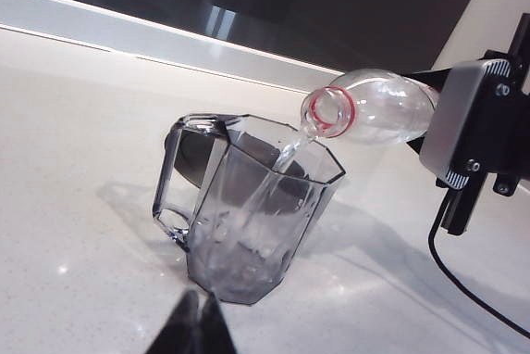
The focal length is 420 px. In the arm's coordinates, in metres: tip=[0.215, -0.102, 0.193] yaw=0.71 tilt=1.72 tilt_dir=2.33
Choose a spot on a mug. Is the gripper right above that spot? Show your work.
Mug: at (239, 215)
Spot straight below the gripper: below the image
Offset right in the image: about 0.024 m
Offset up in the image: about 0.137 m
Image right, in the arm's axes = (cos(yaw), sin(yaw)) = (cos(0.71), sin(0.71)) = (0.758, 0.652)
Image up, in the arm's axes = (-sin(yaw), cos(yaw)) = (-0.652, 0.758)
Move = offset right * image right + offset up * image up = 0.024 * (0.758, 0.652) + 0.137 * (-0.652, 0.758) = (-0.071, 0.119) m
New position = tip + move = (0.215, -0.102) + (-0.071, 0.119) = (0.144, 0.017) m
Distance to move = sqrt((-0.071)^2 + 0.119^2) = 0.139 m
Lined up (within 0.02 m)? 0.139 >= 0.02, so no
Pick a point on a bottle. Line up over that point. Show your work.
Bottle: at (370, 106)
Spot straight below the gripper: below the image
Offset right in the image: about 0.090 m
Offset up in the image: about 0.192 m
Image right, in the arm's axes = (cos(yaw), sin(yaw)) = (cos(0.71), sin(0.71)) = (0.758, 0.652)
Image up, in the arm's axes = (-sin(yaw), cos(yaw)) = (-0.652, 0.758)
Move = offset right * image right + offset up * image up = 0.090 * (0.758, 0.652) + 0.192 * (-0.652, 0.758) = (-0.057, 0.204) m
New position = tip + move = (0.215, -0.102) + (-0.057, 0.204) = (0.158, 0.102) m
Distance to move = sqrt((-0.057)^2 + 0.204^2) = 0.212 m
Lined up before the move (within 0.02 m)? 0.212 >= 0.02, so no
